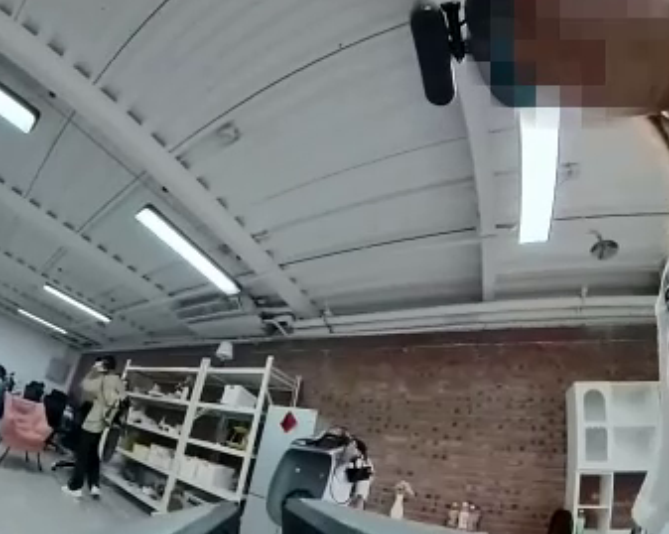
1. Between the spot at pixel column 431, row 384 and the spot at pixel column 481, row 390, how far is it in metres?
0.48 metres
2. Between the spot at pixel column 157, row 272 and the spot at pixel column 350, row 286, how far is it in metres?
2.56 metres
3. Between the spot at pixel column 491, row 380 and the spot at pixel column 455, row 469, how far is it in metres?
0.90 metres
4. Please tell me whether the spot at pixel column 455, row 469 or the spot at pixel column 157, row 272 is farther from the camera.
the spot at pixel column 157, row 272
5. How far does the camera sit from the spot at pixel column 431, row 384 in metres?
2.89 metres
